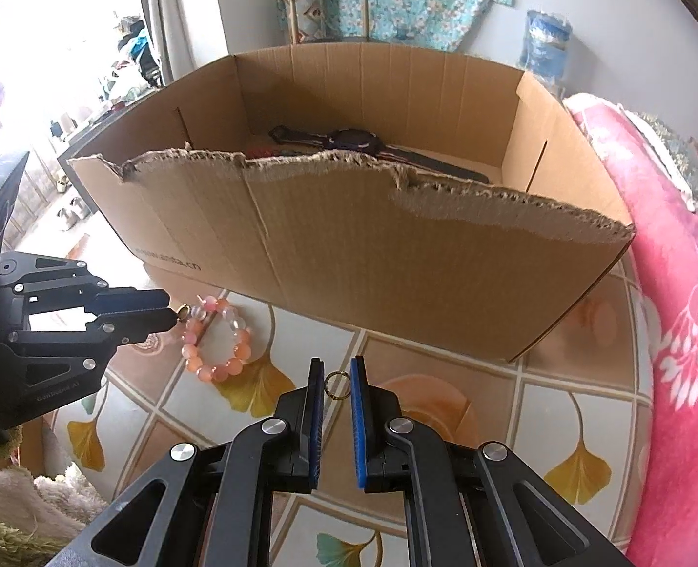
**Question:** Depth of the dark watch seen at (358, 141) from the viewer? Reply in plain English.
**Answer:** The depth is 265 mm.

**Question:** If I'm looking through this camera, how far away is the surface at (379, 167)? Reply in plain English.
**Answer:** The camera is 80 mm from the surface at (379, 167).

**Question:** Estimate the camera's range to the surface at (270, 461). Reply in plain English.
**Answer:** It's about 67 mm away.

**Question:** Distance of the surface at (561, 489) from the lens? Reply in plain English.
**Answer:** I'd say 104 mm.

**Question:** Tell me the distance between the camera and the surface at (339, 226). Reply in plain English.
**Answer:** The depth is 106 mm.

